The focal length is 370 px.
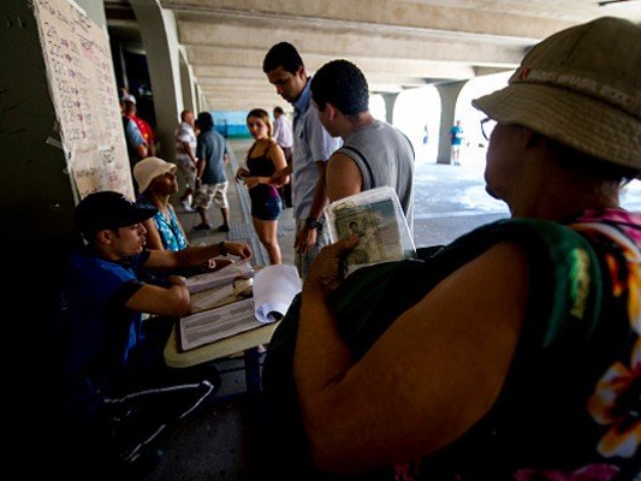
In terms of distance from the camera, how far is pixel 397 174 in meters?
1.89

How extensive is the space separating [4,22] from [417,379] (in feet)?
6.58

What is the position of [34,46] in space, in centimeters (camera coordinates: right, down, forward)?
(-116, -79, 156)

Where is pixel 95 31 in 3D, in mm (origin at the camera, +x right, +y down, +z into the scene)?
(-1358, -1263, 2304)

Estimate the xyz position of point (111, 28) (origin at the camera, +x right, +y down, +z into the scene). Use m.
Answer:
(-4.12, -4.19, 7.51)

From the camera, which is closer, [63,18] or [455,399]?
[455,399]

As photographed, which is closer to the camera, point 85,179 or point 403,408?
point 403,408

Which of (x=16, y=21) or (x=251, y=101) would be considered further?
(x=251, y=101)

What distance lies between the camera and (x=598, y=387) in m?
0.47

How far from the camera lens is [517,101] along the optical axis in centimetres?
68

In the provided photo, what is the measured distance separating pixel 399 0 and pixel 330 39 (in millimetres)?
2469

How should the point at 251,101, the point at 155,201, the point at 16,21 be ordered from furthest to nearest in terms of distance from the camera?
the point at 251,101 → the point at 155,201 → the point at 16,21

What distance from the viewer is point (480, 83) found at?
44.0ft

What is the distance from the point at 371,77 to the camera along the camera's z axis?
13.8 meters

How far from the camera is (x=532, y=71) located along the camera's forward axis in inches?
26.8

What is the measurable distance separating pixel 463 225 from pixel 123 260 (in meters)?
5.33

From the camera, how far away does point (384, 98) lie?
2047 cm

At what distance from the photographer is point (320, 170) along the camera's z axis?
2418 millimetres

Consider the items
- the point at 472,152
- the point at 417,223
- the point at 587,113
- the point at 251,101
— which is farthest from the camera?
the point at 251,101

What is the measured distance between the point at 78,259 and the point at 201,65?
32.3 ft

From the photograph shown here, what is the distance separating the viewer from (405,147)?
1.92 metres

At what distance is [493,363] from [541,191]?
36cm

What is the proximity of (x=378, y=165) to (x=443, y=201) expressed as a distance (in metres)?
6.51
